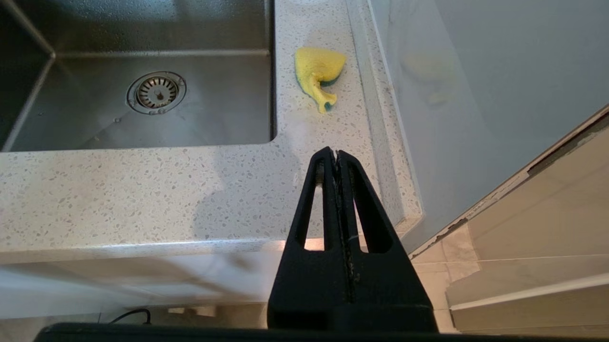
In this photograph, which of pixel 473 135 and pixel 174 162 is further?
pixel 174 162

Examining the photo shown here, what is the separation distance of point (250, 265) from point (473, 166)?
256mm

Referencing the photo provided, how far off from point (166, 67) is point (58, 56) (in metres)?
0.23

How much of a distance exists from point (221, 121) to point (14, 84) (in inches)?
15.28

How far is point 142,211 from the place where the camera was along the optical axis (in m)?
0.29

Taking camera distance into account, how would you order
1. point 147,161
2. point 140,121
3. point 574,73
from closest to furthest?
point 574,73 < point 147,161 < point 140,121

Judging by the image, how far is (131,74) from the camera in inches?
25.82

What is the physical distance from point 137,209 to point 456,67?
0.948ft

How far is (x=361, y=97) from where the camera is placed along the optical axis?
0.36 meters

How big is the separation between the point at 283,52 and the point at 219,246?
0.25m

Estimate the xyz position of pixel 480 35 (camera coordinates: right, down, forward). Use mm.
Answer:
(99, -77, 173)

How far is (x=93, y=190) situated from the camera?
0.955 ft

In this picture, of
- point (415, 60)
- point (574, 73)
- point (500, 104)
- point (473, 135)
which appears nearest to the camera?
point (574, 73)

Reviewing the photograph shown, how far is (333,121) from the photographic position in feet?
1.13

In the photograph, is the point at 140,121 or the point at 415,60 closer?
the point at 415,60

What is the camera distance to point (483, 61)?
0.17 m

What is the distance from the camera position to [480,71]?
175 mm

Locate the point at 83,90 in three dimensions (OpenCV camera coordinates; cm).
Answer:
(-45.7, -16.6, 63.0)

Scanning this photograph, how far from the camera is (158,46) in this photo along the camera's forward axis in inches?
26.20

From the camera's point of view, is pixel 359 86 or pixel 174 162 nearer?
pixel 174 162

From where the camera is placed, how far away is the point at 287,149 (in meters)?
0.32

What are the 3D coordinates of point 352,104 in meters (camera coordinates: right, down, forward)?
(0.054, -0.078, 0.358)
